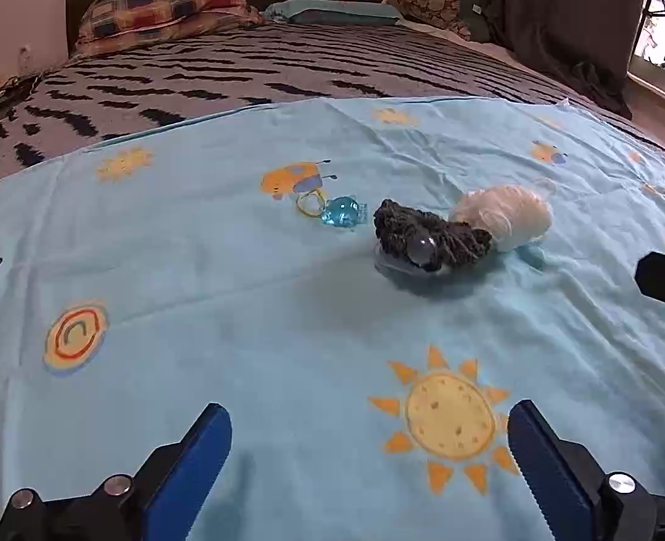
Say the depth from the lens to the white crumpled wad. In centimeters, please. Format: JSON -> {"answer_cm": 19.8}
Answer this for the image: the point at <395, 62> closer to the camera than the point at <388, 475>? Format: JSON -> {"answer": false}
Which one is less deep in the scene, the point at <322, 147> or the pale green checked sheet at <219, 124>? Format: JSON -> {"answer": null}
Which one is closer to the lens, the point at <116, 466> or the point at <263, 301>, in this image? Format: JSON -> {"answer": "point at <116, 466>"}
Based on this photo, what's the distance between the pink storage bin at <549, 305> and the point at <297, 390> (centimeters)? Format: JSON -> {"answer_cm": null}
